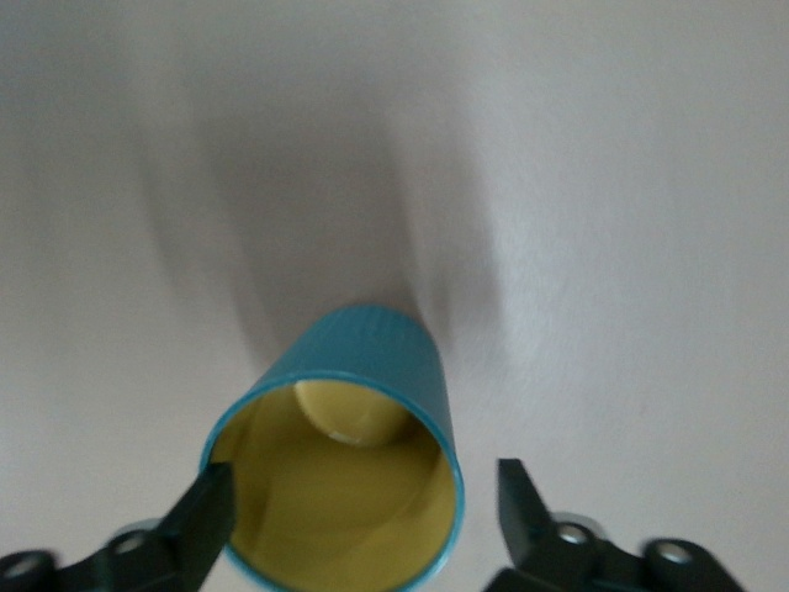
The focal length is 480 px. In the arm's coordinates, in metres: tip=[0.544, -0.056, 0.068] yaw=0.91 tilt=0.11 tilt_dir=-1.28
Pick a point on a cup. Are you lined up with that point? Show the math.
Cup: pixel (338, 444)
Where the gripper would land: (381, 400)
Offset right in the picture ≈ -0.019 m
Offset up in the picture ≈ -0.019 m
Picture right, in the arm's axes = (cos(yaw), sin(yaw)) = (cos(0.91), sin(0.91)) = (0.614, 0.790)
Picture up, in the arm's axes = (-sin(yaw), cos(yaw)) = (-0.790, 0.614)
Move = offset right × picture right + offset up × picture up = -0.019 × (0.614, 0.790) + (-0.019) × (-0.790, 0.614) = (0.003, -0.027) m
Goal = tip + move = (0.544, -0.056) + (0.003, -0.027) = (0.547, -0.083) m
Distance to move = √(0.003² + (-0.027)²) = 0.027 m
Lined up (within 0.02 m)? 0.027 ≥ 0.02, so no
